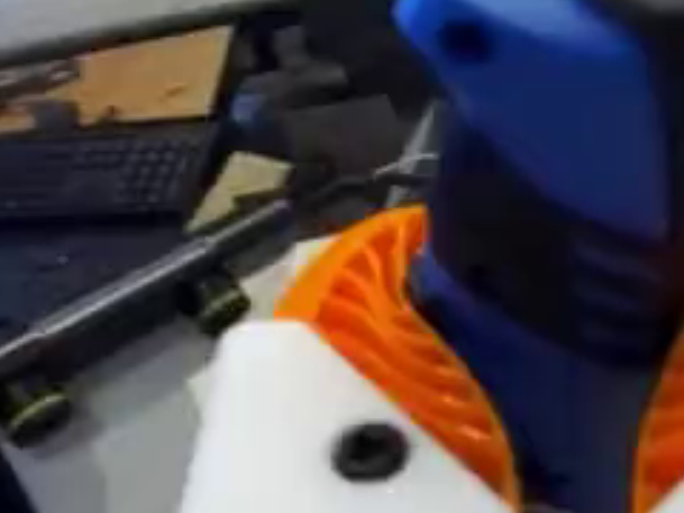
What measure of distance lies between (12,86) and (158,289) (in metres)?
1.751

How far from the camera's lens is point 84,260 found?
1108 mm

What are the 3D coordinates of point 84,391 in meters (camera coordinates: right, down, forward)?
(-0.078, 0.042, 0.356)

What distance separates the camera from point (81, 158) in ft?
3.932

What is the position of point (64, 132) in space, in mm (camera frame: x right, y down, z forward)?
(-300, -140, 1236)

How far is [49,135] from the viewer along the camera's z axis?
1239mm

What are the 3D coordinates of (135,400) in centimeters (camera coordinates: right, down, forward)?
(-6.4, 4.5, 36.1)

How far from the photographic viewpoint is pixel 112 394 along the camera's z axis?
0.359 meters

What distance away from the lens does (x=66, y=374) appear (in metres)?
0.352

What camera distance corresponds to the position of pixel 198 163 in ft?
3.742

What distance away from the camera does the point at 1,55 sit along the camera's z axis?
236.8 cm

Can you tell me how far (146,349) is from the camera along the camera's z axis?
1.197ft

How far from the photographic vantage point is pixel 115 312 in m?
0.351
